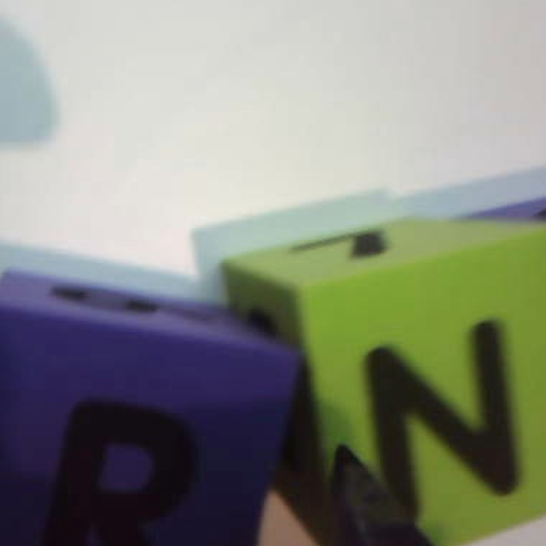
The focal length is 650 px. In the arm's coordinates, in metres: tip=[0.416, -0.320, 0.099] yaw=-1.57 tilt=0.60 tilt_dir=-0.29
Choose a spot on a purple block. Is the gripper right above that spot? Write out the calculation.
Purple block: pixel (123, 422)
Going straight down, the gripper lands at: (129, 462)
Gap right in the image ≈ -0.001 m
Gap up in the image ≈ 0.006 m
Image right, in the arm's axes = (cos(yaw), sin(yaw)) = (cos(-1.57), sin(-1.57)) = (0.001, -1.000)
Image up, in the arm's axes = (-sin(yaw), cos(yaw)) = (1.000, 0.001)
Move = gap right × image right + gap up × image up = -0.001 × (0.001, -1.000) + 0.006 × (1.000, 0.001) = (0.006, 0.001) m
Target = tip + move = (0.416, -0.320) + (0.006, 0.001) = (0.422, -0.319) m
Distance to move = √(0.006² + 0.001²) = 0.006 m
Lined up (within 0.02 m)? 0.006 < 0.02, so yes
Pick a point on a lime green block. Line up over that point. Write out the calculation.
Lime green block: pixel (429, 298)
Going straight down, the gripper lands at: (129, 462)
Gap right in the image ≈ 0.049 m
Gap up in the image ≈ 0.025 m
Image right, in the arm's axes = (cos(yaw), sin(yaw)) = (cos(-1.57), sin(-1.57)) = (0.001, -1.000)
Image up, in the arm's axes = (-sin(yaw), cos(yaw)) = (1.000, 0.001)
Move = gap right × image right + gap up × image up = 0.049 × (0.001, -1.000) + 0.025 × (1.000, 0.001) = (0.025, -0.049) m
Target = tip + move = (0.416, -0.320) + (0.025, -0.049) = (0.441, -0.369) m
Distance to move = √(0.025² + (-0.049)²) = 0.055 m
Lined up before the move (within 0.02 m)? 0.055 ≥ 0.02, so no
